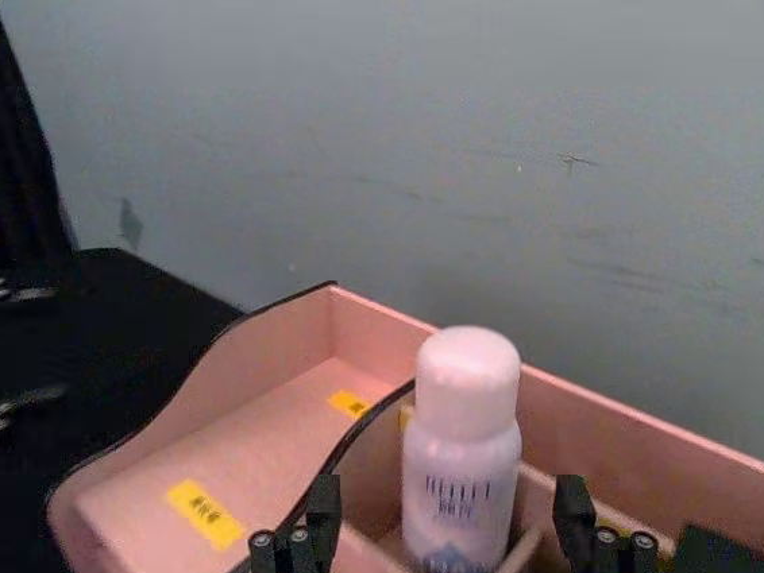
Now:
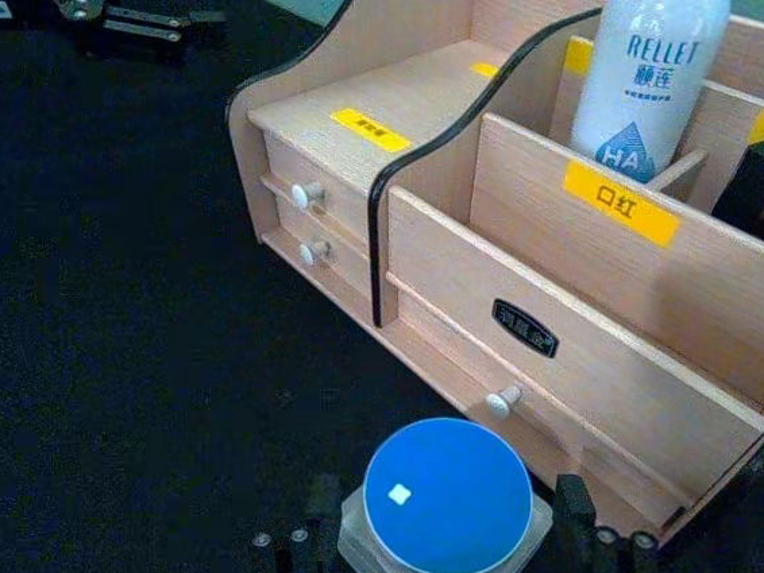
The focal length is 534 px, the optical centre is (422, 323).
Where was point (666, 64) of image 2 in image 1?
[464, 499]
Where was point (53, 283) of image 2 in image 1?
out of view
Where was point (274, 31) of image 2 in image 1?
[172, 311]
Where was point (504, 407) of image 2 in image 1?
out of view
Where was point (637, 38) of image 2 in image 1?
[432, 478]
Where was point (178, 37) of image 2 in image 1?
[7, 423]
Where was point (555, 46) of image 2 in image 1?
[385, 422]
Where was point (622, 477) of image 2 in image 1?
out of view
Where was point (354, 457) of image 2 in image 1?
out of view
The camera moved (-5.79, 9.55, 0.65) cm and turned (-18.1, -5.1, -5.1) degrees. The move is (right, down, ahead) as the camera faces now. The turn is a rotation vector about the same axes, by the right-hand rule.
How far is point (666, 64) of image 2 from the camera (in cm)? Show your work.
In image 1: (464, 499)
Lens distortion: small
With the camera's turn undone = (464, 499) rotated by (18.1, 5.1, 5.1) degrees = (501, 330)
Shift in y = 330 - 64 = 266 px
Pixels from centre = 330 - 323 = 7 px
Depth = (focal length · move down - pixels from centre · move ahead) / shift = (534 · 9.55 - 7 · 0.65) / 266 = (5099.7 - 4.55) / 266 = 5095.15 / 266 = 19.2 cm
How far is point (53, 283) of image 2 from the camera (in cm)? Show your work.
In image 1: out of view, so can't triangulate
Depth by eye ≈ 30.3 cm
